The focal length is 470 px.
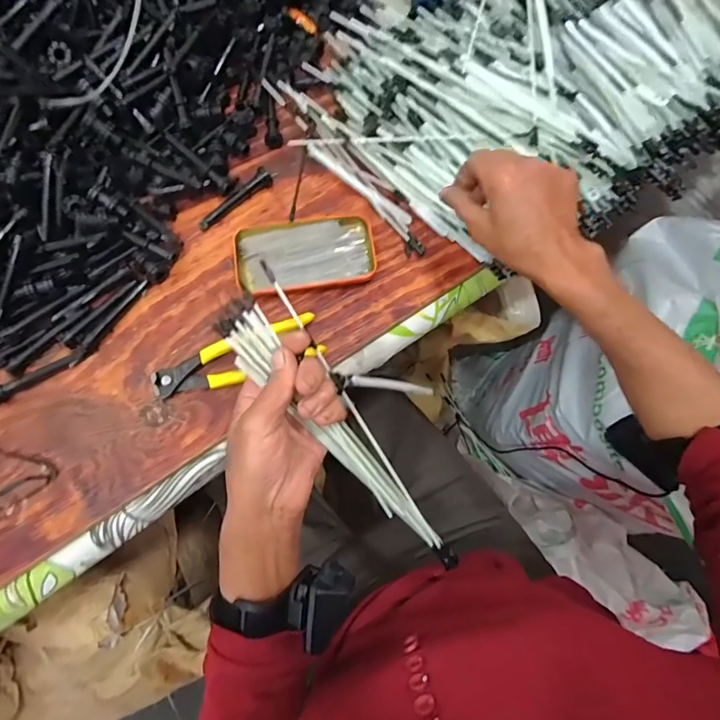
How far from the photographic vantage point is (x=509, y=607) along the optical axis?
1.104 feet

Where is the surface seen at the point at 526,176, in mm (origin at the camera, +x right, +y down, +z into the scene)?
(132, -146, 376)

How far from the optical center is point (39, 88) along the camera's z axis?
0.490 meters

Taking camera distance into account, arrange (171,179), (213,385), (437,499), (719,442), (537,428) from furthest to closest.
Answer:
(537,428)
(437,499)
(171,179)
(213,385)
(719,442)

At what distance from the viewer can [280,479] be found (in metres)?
0.327

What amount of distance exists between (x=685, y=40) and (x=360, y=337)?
0.474m

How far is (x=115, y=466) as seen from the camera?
0.451 meters

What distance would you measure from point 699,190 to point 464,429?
566mm

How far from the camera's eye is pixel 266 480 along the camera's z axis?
32.2 cm

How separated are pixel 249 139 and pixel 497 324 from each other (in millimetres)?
424

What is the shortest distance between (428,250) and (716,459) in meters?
0.318

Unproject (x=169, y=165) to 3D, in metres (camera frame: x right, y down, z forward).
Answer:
(-0.209, -0.213, 0.517)

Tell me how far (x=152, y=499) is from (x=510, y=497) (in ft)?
1.904

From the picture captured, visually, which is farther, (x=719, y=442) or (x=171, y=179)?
(x=171, y=179)

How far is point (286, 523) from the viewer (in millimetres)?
338

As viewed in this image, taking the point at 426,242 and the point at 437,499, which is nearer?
the point at 426,242

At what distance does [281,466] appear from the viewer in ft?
1.071

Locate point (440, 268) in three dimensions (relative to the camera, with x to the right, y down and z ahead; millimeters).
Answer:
(89, -101, 520)

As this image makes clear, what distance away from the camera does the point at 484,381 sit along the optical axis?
1150 millimetres

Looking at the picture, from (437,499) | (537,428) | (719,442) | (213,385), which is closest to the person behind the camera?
(719,442)

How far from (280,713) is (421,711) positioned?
13.3 centimetres

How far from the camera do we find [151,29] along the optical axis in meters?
0.526

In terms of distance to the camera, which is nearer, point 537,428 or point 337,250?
point 337,250
